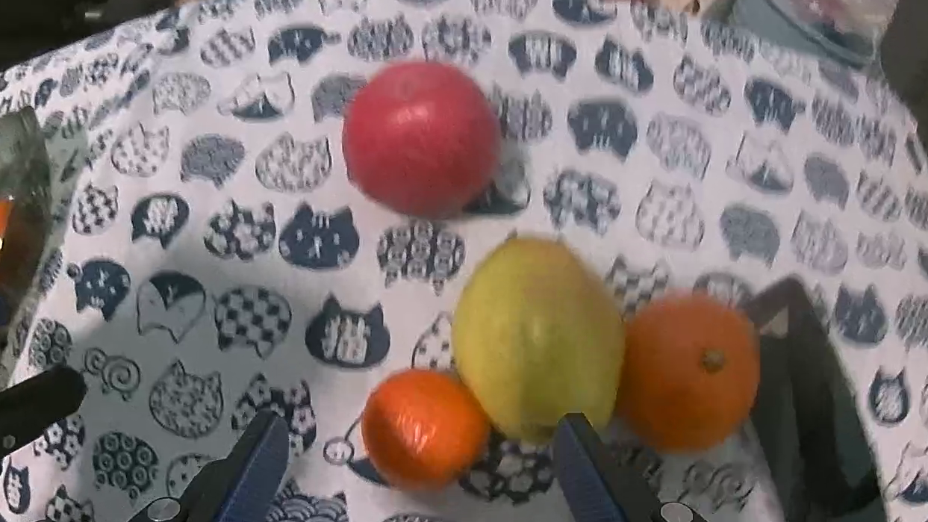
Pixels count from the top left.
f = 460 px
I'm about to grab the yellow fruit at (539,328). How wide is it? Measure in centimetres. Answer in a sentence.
The estimated width of the yellow fruit at (539,328) is 5.8 centimetres.
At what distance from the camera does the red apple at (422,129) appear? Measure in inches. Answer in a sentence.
The depth of the red apple at (422,129) is 6.7 inches.
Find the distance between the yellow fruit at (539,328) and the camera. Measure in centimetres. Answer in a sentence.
In camera coordinates, the yellow fruit at (539,328) has a depth of 13.8 centimetres.
